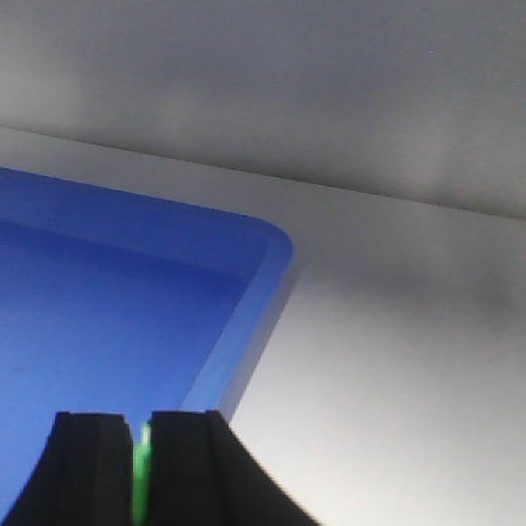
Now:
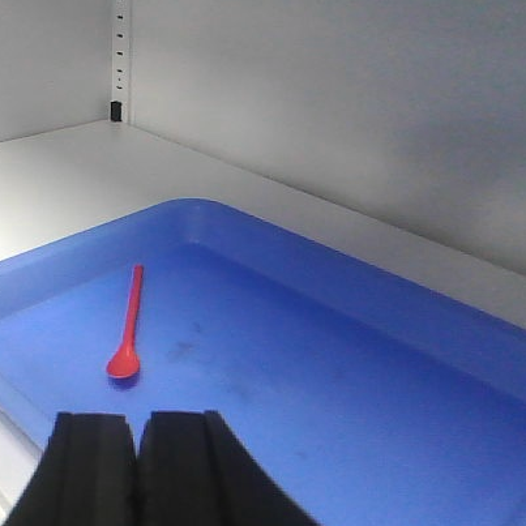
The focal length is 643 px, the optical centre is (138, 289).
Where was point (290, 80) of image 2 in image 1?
out of view
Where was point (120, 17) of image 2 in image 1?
out of view
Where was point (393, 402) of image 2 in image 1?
[103, 298]
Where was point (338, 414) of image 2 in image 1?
[54, 322]
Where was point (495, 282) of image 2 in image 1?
[187, 172]
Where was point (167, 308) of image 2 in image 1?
out of view
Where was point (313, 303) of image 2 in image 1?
[25, 228]
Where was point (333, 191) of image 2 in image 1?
[38, 120]
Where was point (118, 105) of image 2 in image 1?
out of view
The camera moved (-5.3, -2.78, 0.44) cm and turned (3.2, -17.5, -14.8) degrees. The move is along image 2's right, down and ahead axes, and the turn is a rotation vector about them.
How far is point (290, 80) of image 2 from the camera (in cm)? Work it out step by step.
Match in image 1: out of view, so can't triangulate
Estimated depth ≈ 60.6 cm
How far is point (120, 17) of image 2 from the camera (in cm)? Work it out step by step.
Match in image 1: out of view, so can't triangulate
Estimated depth ≈ 74.5 cm
